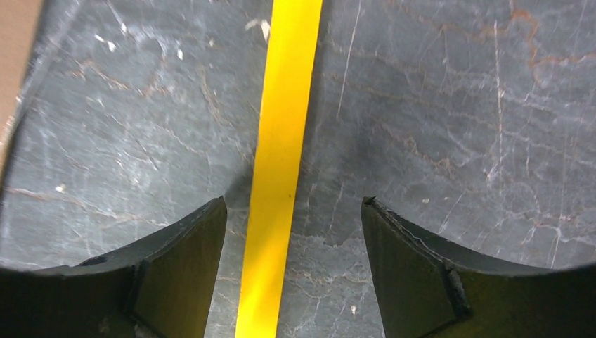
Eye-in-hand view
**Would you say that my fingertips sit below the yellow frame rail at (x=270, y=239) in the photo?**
no

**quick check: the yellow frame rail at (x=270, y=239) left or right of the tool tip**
left

